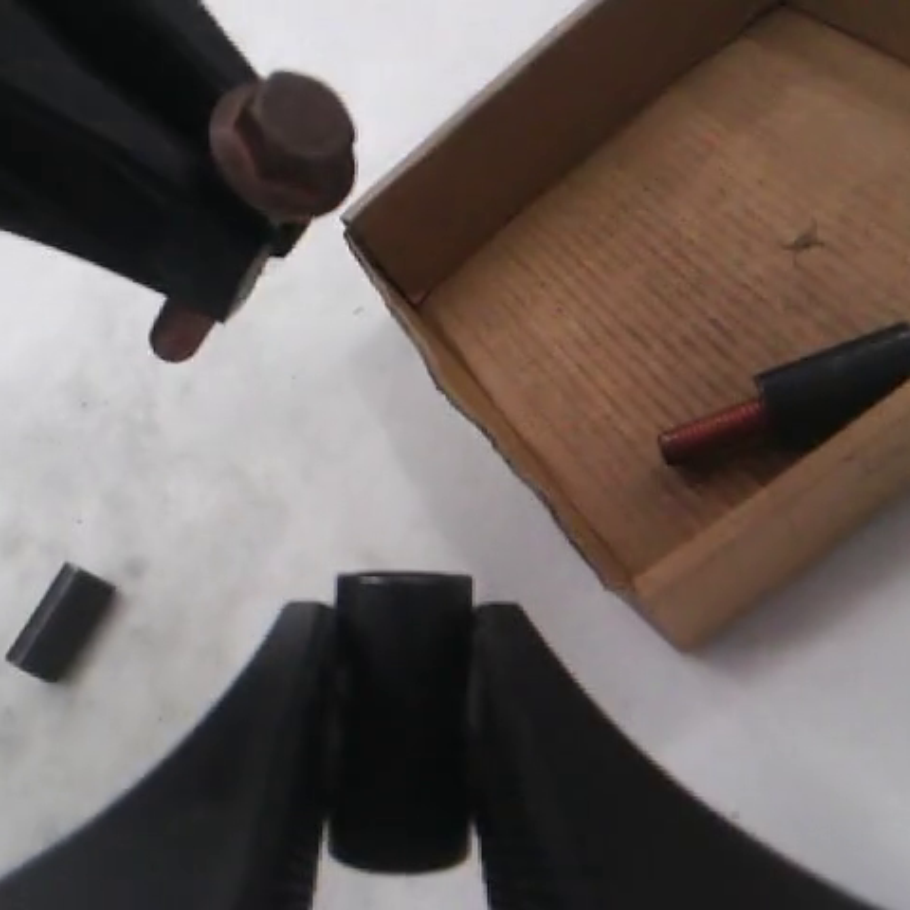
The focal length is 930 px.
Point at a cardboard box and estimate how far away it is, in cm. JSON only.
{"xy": [588, 270], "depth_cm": 28.0}
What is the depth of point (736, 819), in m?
0.196
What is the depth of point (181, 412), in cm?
34.0
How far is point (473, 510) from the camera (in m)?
0.261
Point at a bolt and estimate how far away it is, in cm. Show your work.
Pixel: (281, 133)
Opposite edges: (283, 72), (283, 218)
Apparent span = 218 − 72 = 146 px
Actual span ≈ 1.9 cm
Distance from the camera = focal length × actual span ÷ apparent span = 930 × 1.9 ÷ 146 = 12.1 cm
